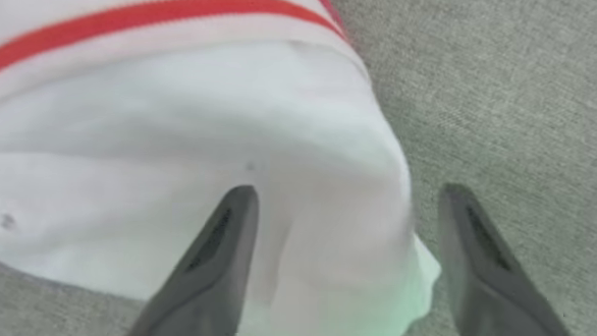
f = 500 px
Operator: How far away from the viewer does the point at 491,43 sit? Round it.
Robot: ~0.15 meters
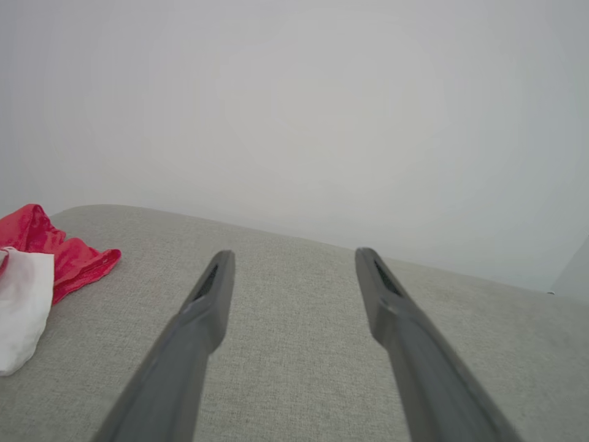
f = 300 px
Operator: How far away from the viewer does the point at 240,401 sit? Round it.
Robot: ~0.22 meters
